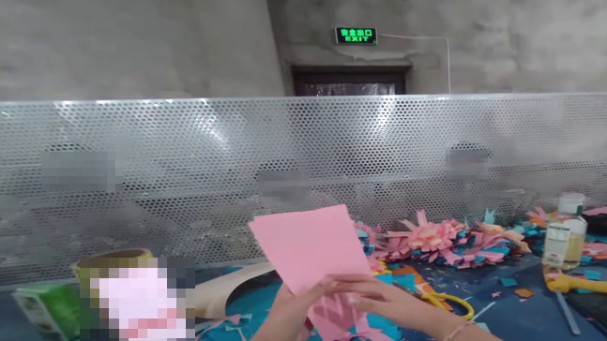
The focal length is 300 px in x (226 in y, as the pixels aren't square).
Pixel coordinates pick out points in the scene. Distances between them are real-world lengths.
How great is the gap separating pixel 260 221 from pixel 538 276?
1.697 ft

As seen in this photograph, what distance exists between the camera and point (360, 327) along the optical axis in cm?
37.7

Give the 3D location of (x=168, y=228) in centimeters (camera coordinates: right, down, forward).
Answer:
(-48.7, 29.2, 123.2)

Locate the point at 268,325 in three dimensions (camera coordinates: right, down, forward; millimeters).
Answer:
(-40, 209, 290)

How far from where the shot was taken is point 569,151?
88.5cm

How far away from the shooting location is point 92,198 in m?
1.34

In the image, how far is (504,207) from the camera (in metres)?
0.80

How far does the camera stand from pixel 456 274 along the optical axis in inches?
20.28

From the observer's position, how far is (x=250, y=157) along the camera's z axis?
134.9cm

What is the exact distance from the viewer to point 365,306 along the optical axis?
11.25 inches

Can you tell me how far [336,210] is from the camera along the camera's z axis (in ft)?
1.39

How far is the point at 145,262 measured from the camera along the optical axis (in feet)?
1.45

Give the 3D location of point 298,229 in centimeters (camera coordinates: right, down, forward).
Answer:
(-0.7, 9.6, 38.2)
